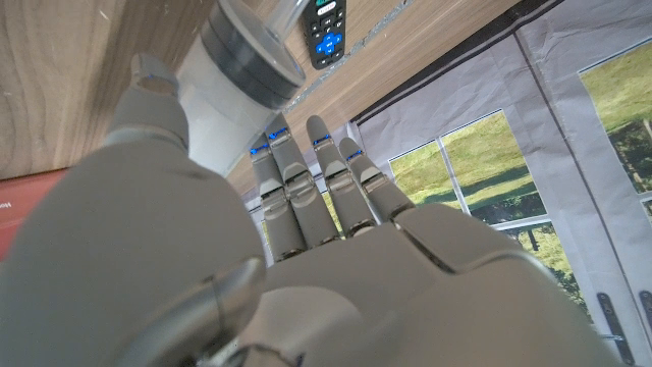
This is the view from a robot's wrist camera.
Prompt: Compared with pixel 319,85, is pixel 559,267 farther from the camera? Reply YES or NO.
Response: YES

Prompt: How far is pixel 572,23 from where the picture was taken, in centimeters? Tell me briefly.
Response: Maybe 35.6 cm.

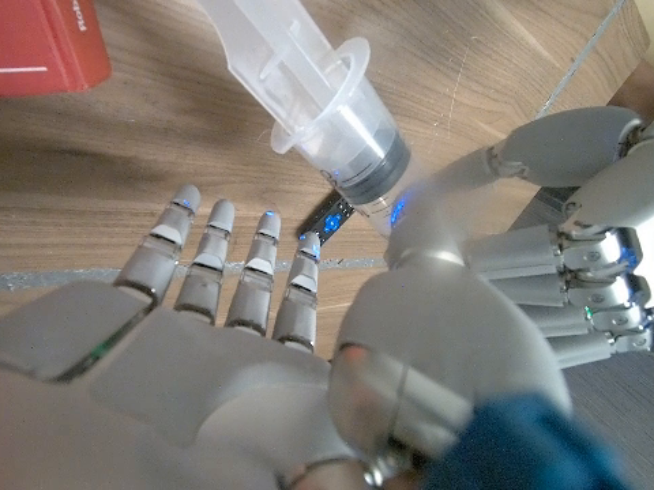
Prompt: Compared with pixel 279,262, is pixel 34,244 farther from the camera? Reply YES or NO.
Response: NO

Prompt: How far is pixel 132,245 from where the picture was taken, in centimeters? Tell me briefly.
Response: Maybe 28.4 cm.

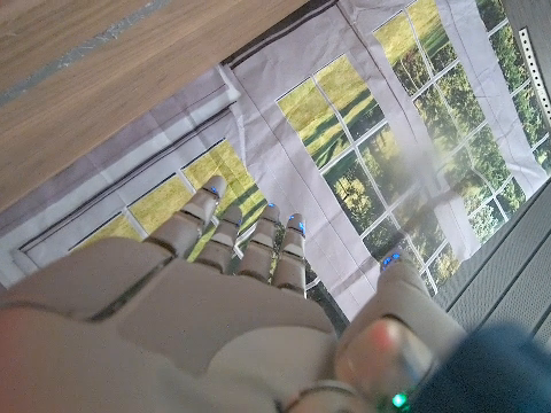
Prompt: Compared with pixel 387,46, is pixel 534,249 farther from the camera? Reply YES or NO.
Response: YES

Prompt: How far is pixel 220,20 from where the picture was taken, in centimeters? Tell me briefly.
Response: Maybe 45.2 cm.

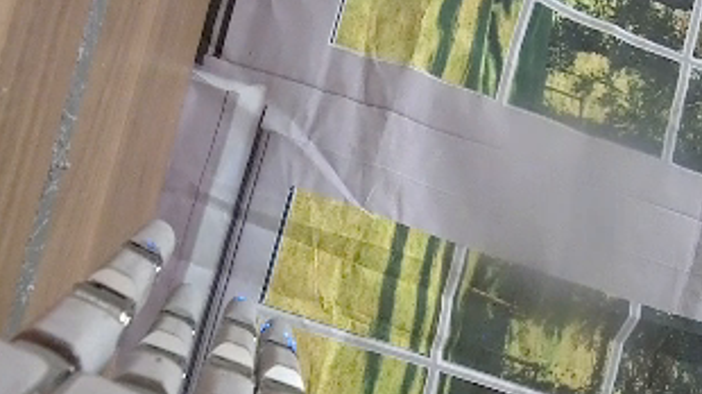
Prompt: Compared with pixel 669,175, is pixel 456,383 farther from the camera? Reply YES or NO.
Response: NO

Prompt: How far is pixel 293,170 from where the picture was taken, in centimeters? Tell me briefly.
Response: Maybe 53.0 cm.

